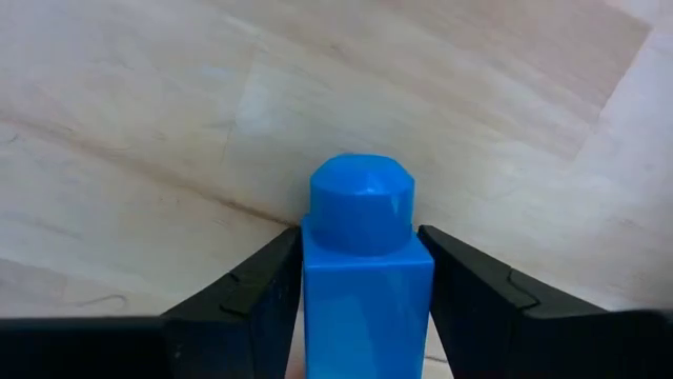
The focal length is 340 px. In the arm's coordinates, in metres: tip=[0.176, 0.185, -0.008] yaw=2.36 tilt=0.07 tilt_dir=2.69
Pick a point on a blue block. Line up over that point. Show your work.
Blue block: at (368, 259)
Spot straight below the gripper: (368, 246)
Gap right in the picture ≈ -0.004 m
Gap up in the picture ≈ 0.010 m (as if seen from straight overhead; perspective puts the point's pixel below the landing spot)
Picture right, in the arm's axes = (cos(yaw), sin(yaw)) = (cos(2.36), sin(2.36)) = (-0.710, 0.704)
Picture up, in the arm's axes = (-sin(yaw), cos(yaw)) = (-0.704, -0.710)
Move = gap right × picture right + gap up × picture up = -0.004 × (-0.710, 0.704) + 0.010 × (-0.704, -0.710) = (-0.004, -0.010) m
Target = tip + move = (0.176, 0.185) + (-0.004, -0.010) = (0.172, 0.175) m
Length of the move = √((-0.004)² + (-0.010)²) = 0.011 m
Already lined up (within 0.02 m)? 0.011 < 0.02, so yes
